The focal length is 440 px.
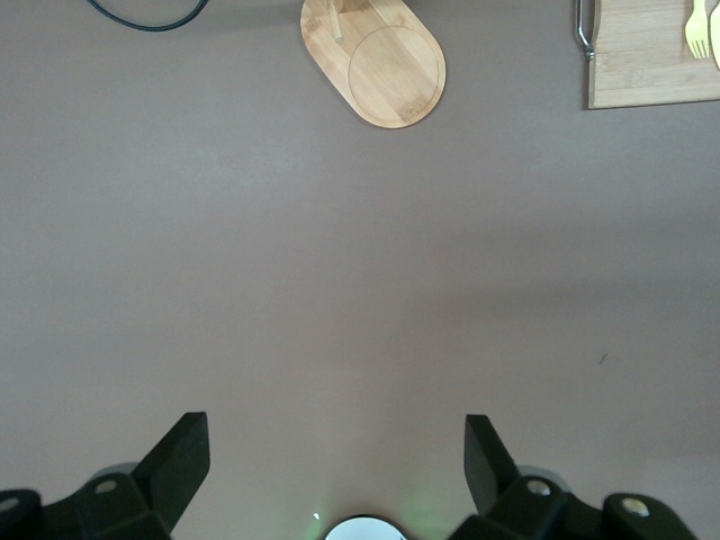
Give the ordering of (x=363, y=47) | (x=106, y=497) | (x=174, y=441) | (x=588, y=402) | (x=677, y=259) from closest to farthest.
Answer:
(x=106, y=497), (x=174, y=441), (x=363, y=47), (x=677, y=259), (x=588, y=402)

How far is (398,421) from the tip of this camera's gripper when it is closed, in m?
0.546

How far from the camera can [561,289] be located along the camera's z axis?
63.2cm

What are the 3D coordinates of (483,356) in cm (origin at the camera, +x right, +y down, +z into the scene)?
(18.0, 12.2, 65.5)

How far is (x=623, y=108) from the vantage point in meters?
0.581

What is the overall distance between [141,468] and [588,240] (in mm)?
637

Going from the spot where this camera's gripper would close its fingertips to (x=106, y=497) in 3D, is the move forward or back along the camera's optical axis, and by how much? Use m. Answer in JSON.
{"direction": "back", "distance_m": 0.064}

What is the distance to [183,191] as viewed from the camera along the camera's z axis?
2.047 ft

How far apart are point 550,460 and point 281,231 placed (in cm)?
54.9

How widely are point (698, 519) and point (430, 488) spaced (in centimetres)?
43.0

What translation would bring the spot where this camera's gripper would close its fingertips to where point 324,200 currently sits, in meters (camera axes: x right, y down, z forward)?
(-0.045, -0.167, 0.455)

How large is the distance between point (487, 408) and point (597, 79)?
0.488m

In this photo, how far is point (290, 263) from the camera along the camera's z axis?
63.8 centimetres

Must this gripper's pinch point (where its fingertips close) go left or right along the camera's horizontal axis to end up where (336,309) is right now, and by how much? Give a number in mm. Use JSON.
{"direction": "left", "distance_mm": 29}

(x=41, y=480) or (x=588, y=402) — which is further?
(x=41, y=480)

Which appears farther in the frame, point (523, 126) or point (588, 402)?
point (588, 402)

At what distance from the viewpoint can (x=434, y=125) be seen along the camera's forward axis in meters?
0.595

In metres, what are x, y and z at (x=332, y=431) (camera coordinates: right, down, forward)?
(-0.049, 0.247, 0.687)

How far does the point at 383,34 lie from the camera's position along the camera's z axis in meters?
0.567

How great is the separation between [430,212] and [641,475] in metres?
0.538

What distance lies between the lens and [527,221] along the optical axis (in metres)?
0.615

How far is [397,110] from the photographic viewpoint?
1.924 feet

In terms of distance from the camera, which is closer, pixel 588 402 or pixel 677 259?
pixel 677 259

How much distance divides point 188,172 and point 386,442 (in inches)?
19.89

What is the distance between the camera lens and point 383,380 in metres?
0.668

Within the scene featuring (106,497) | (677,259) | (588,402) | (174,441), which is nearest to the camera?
(106,497)

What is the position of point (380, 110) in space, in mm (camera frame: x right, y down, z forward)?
(23, -222, 587)
